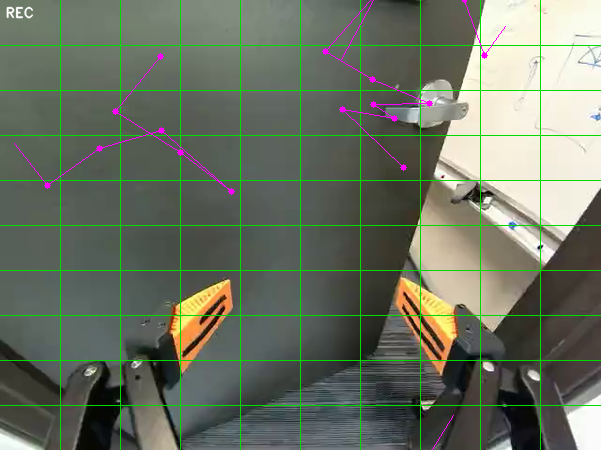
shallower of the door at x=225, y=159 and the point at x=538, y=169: The door at x=225, y=159
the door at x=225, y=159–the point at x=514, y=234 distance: 32.3 inches
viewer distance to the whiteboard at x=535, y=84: 24.5 inches
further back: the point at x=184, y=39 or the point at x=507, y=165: The point at x=507, y=165
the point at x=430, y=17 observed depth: 13.7 inches
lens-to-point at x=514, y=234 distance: 26.1 inches
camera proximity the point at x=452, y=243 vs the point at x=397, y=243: The point at x=397, y=243
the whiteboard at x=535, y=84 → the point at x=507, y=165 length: 9.2 inches
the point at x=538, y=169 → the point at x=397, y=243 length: 18.5 inches
